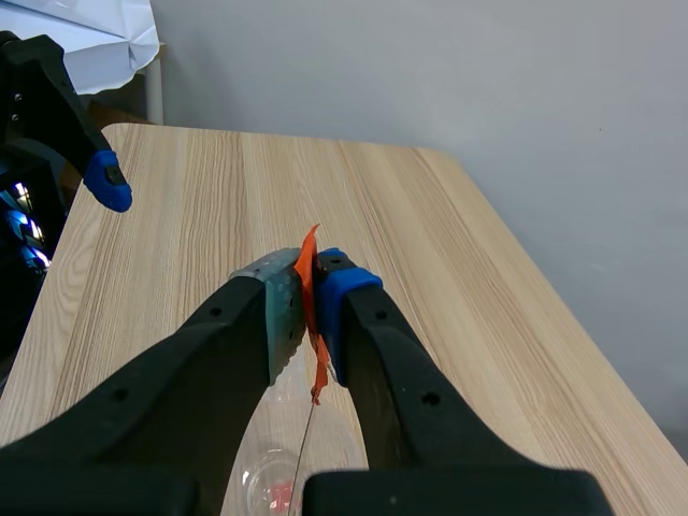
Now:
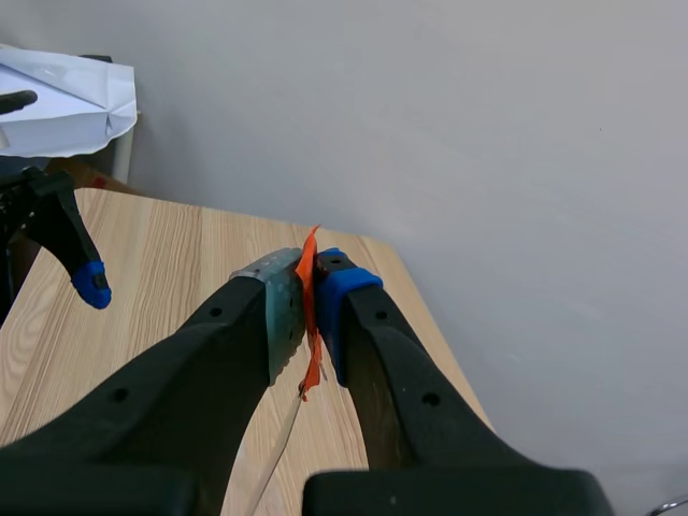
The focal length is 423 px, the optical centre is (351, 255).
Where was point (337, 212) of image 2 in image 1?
[386, 124]
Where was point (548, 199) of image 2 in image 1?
[643, 70]
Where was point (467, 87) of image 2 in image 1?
out of view
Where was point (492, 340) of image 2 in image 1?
[574, 250]
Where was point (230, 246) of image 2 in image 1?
[275, 169]
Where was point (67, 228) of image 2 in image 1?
[63, 109]
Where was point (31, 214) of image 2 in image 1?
[17, 97]
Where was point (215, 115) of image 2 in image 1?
[241, 32]
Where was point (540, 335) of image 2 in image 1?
[631, 240]
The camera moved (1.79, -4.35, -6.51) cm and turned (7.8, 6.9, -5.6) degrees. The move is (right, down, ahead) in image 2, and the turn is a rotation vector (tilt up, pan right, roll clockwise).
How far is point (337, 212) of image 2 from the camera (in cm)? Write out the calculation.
Same point in image 1: (386, 124)
Lens distortion: small
Without the rotation = (386, 124) rotated by (-7.8, -6.9, 5.6) degrees = (344, 187)
Parallax in y = 187 - 212 = -25 px
Pixels from centre = 187 - 255 = -68 px
Depth = (focal length * move down - pixels from centre * move ahead) / parallax = (423 * (-4.35) - (-68) * (-6.51)) / (-25) = (-1840.05 - 442.68) / (-25) = -2282.73 / (-25) = 91.3 cm
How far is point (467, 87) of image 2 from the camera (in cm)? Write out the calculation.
Same point in image 1: out of view, so can't triangulate
Depth ≈ 72.1 cm
